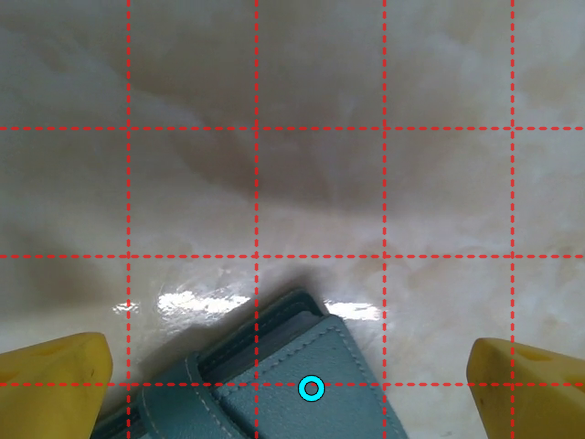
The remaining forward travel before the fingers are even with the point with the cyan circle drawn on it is 1.2 centimetres.
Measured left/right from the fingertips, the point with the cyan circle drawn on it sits 0.7 centimetres to the right.
